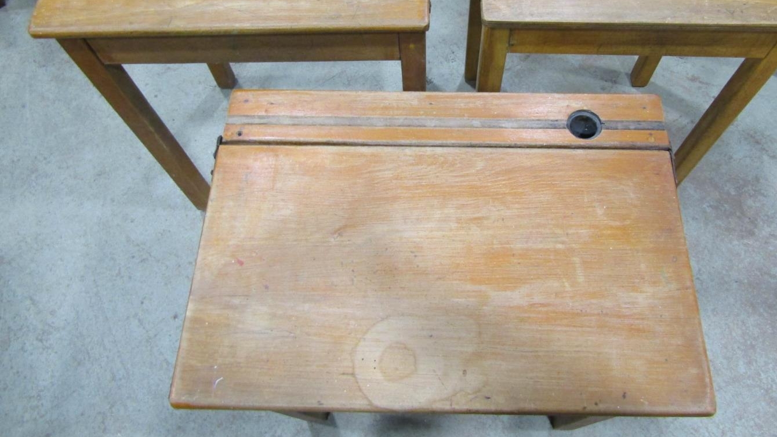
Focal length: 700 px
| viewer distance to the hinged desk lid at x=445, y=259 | 90 cm |
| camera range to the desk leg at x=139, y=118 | 121 cm |
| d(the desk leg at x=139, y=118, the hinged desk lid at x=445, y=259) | 63 cm |
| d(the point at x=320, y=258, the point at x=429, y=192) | 17 cm |
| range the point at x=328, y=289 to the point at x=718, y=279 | 93 cm |
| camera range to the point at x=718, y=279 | 145 cm |
